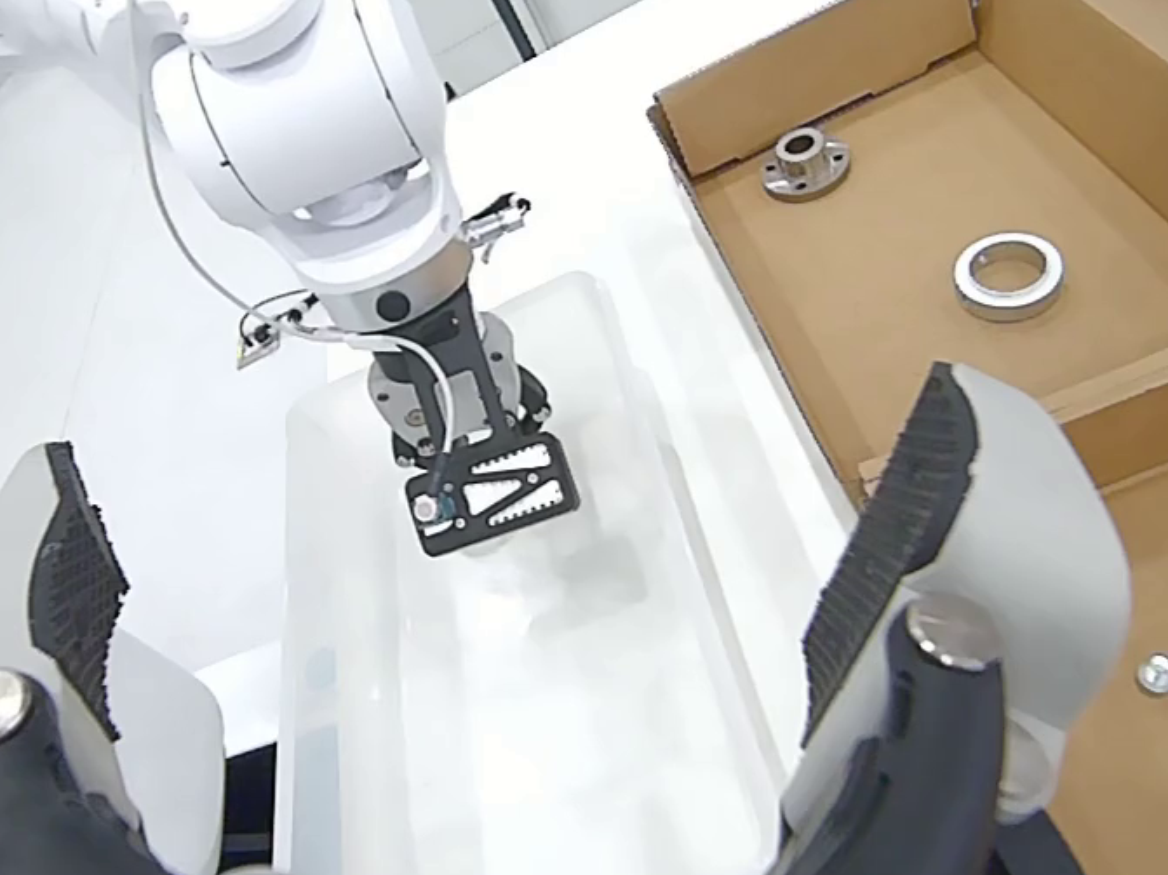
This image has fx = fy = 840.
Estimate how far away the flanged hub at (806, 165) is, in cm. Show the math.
Actual size ≈ 5.5 cm
Endpoints: (763, 165), (850, 165)
Apparent size = 850 - 763 = 87 px
Depth = focal length * actual size / apparent size = 840 * 5.5 / 87 = 53.1 cm
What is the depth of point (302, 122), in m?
0.31
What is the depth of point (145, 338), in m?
2.20
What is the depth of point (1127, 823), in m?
0.29
